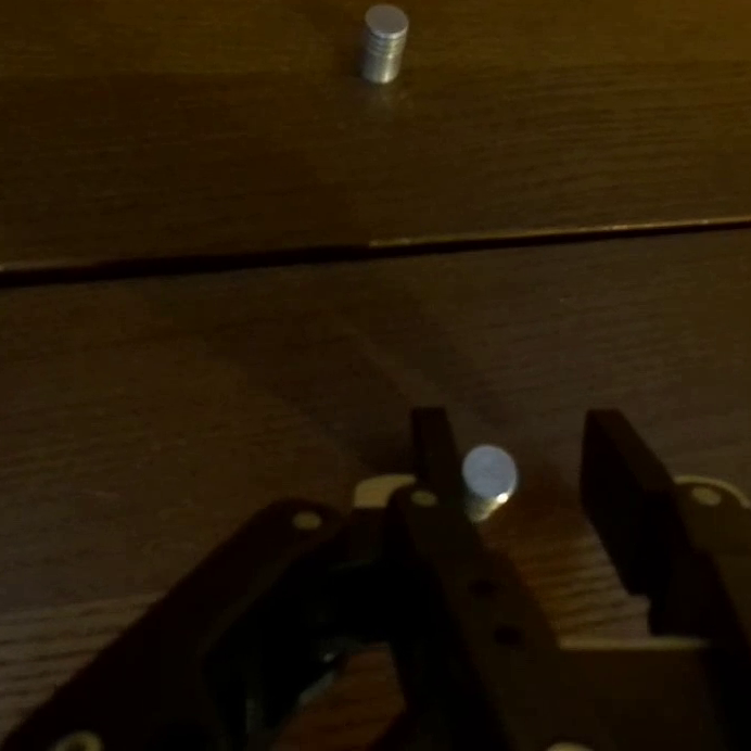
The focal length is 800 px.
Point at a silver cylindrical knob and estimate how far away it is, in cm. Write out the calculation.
Location: (486, 467)
Endpoints: (488, 445), (493, 511)
Size in pixels = sqrt((493 - 488)^2 + (511 - 445)^2) = 66 px
Physical size: about 1.3 cm
Distance = focal length * physical size / size in pixels = 800 * 1.3 / 66 = 15.8 cm
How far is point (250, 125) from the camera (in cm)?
20.1
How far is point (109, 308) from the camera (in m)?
0.176
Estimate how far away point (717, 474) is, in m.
0.178
